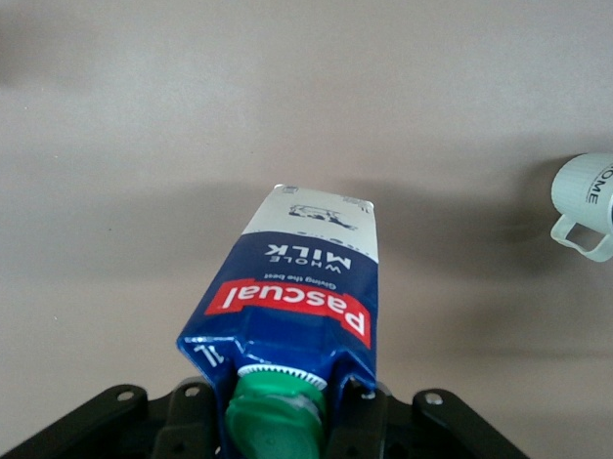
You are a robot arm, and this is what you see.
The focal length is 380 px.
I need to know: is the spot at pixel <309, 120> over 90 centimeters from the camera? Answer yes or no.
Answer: No
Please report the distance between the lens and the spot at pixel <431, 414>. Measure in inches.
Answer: 4.1 inches, roughly.
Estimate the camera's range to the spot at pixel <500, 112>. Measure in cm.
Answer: Estimated at 40.1 centimeters.
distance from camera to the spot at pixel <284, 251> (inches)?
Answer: It's roughly 6.0 inches from the lens.
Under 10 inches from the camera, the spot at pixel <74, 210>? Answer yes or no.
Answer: No
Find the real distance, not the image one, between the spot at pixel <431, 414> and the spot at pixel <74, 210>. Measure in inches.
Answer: Approximately 18.7 inches.
